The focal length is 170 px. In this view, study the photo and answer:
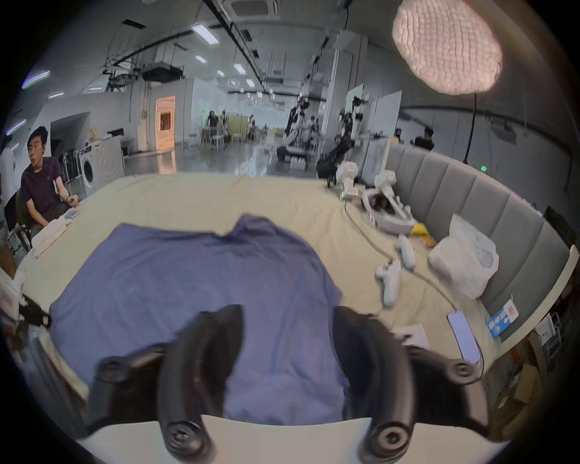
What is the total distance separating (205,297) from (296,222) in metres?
0.364

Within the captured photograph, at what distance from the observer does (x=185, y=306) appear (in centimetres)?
26.0

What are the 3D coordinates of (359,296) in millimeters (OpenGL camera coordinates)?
(151, -139, -336)

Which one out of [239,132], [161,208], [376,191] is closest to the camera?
[161,208]

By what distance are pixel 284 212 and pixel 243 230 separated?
0.226 metres

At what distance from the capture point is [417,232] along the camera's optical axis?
580mm

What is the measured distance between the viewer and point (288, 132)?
378.2 centimetres

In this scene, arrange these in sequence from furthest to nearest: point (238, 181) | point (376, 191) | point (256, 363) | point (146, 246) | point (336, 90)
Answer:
point (336, 90) > point (238, 181) > point (376, 191) > point (146, 246) > point (256, 363)

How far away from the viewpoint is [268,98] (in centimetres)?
533.9

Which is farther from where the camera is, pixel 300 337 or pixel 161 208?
pixel 161 208

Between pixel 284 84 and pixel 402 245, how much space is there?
25.211ft

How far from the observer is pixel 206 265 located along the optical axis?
13.82 inches

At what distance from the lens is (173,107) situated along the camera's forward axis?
14.818 feet

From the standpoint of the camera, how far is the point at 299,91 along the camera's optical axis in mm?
5397

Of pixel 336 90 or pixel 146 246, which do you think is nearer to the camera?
pixel 146 246

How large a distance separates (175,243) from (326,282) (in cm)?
39.5

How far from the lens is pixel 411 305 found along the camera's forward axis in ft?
1.040

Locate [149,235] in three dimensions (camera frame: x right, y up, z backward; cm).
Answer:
(-41.4, -1.1, -39.3)

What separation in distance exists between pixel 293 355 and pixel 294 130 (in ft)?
13.523

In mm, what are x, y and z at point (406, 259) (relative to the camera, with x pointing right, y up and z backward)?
(348, -80, -435)

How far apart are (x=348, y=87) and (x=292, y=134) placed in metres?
3.069

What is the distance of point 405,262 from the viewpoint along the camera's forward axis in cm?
43.3

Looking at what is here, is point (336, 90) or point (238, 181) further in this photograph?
point (336, 90)
